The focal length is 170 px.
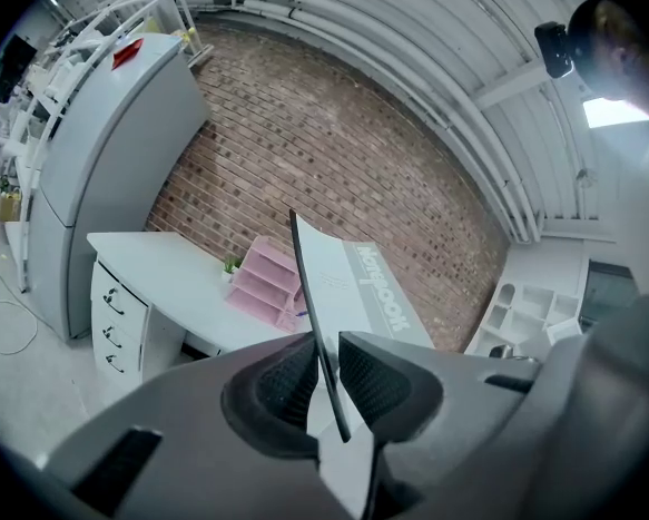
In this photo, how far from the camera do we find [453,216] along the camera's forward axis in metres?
1.234

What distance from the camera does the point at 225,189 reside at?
2.752 ft

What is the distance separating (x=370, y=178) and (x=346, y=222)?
1.114 ft

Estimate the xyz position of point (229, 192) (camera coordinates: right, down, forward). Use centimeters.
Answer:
(-54.6, -38.8, 84.7)

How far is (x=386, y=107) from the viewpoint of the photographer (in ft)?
3.132

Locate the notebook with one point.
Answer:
(348, 285)

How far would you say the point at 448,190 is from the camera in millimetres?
1184

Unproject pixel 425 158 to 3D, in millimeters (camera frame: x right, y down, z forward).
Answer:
(813, -802, 1091)

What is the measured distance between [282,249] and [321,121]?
2.830 ft

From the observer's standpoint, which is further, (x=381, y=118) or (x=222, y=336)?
(x=381, y=118)

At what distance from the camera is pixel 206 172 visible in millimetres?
791

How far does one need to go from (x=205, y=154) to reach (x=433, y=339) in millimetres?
2365

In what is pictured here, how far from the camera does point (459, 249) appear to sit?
4.288 ft

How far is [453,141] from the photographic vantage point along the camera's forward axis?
1063 mm

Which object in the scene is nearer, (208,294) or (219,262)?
(208,294)

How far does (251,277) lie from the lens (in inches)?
23.14

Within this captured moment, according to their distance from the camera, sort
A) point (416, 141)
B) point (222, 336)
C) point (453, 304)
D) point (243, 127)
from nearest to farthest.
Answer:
point (222, 336), point (243, 127), point (416, 141), point (453, 304)

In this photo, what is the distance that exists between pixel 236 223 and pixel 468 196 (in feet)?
6.430
